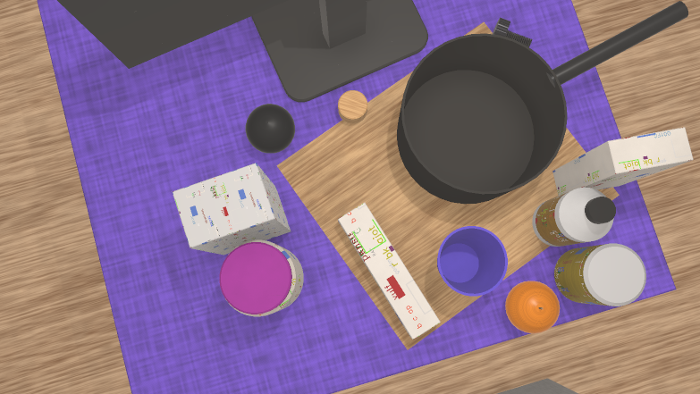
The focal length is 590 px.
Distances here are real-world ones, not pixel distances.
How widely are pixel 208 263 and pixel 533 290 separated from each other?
430 millimetres

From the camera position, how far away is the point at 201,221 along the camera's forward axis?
644 millimetres

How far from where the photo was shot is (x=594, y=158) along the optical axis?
688 millimetres

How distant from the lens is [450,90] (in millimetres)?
839

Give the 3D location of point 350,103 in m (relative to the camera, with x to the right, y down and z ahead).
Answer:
(0.001, -0.128, 0.813)

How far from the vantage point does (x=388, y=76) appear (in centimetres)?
84.7

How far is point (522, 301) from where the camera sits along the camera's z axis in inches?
29.41

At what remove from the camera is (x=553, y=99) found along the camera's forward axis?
2.454 feet

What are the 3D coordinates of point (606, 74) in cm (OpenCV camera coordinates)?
(72.9, -34.8, 169.9)

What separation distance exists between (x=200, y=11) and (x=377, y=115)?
0.289 metres

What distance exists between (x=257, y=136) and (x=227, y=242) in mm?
154

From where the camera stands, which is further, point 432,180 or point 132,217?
point 132,217

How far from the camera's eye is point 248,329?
0.798 m

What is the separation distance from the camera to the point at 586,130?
83.6 cm

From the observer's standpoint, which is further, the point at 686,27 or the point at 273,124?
the point at 686,27

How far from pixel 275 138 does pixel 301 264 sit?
0.175 m

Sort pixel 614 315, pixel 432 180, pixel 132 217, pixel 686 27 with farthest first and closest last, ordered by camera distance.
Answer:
pixel 686 27
pixel 614 315
pixel 132 217
pixel 432 180

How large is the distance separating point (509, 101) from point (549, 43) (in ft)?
0.349

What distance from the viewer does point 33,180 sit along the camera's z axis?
1.660 metres

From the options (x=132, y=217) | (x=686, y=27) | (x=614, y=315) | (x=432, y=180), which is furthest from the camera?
(x=686, y=27)

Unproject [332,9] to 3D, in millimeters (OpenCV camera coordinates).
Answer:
(-22, -229, 727)

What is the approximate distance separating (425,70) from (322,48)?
0.158 m
